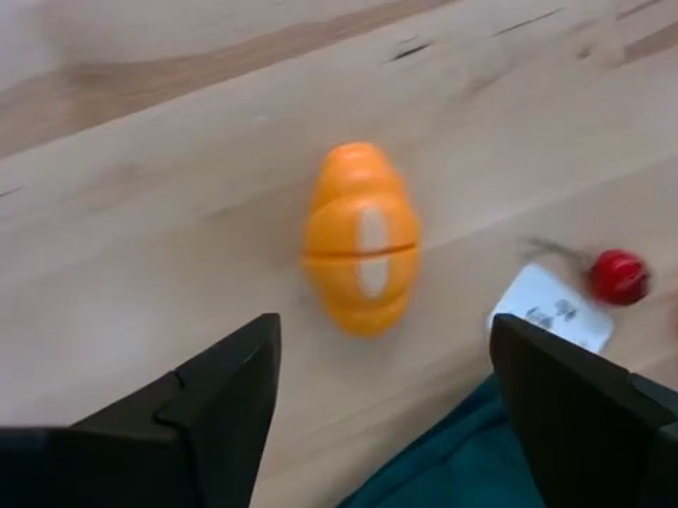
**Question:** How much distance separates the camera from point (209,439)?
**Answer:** Its depth is about 65 mm.

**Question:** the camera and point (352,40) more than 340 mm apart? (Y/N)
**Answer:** N.

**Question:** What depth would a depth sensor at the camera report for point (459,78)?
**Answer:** About 181 mm from the camera.

